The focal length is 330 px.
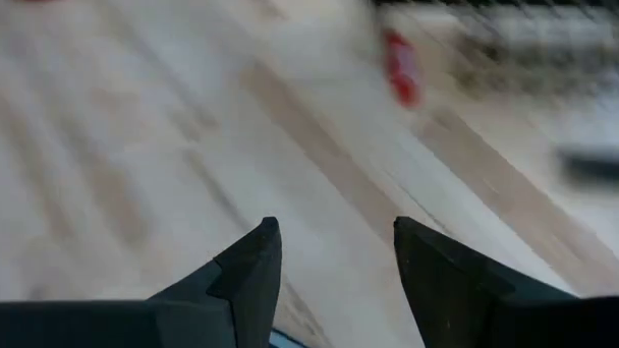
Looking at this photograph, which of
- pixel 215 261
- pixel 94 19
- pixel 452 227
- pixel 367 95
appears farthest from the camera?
pixel 94 19

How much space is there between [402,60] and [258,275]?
0.985 ft

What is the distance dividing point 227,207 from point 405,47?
0.233m

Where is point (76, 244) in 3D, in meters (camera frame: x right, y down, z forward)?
(-0.211, 0.064, 0.295)

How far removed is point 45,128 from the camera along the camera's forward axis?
0.332 m

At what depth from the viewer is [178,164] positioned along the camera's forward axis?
0.311m

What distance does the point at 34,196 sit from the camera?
1.023ft

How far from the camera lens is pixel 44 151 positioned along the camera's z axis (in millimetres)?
325

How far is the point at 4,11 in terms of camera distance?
38.0cm

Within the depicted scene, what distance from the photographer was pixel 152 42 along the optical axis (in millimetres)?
353

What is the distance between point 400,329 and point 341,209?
0.106 metres

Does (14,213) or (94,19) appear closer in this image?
(14,213)

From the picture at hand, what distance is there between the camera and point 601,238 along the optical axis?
26.8cm

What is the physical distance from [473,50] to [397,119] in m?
0.108

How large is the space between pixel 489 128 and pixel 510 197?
0.214 feet

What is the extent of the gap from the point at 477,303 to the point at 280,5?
0.363 metres

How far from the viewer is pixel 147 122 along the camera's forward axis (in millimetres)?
326

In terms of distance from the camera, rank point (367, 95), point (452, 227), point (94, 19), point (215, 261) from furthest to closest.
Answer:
point (94, 19) → point (367, 95) → point (452, 227) → point (215, 261)

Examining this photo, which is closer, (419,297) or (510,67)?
(419,297)

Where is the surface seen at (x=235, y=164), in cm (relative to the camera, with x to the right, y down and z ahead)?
(-6.9, -0.9, 30.7)

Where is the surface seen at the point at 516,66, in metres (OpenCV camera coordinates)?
(0.200, -0.104, 0.314)

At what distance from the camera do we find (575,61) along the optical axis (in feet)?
1.013
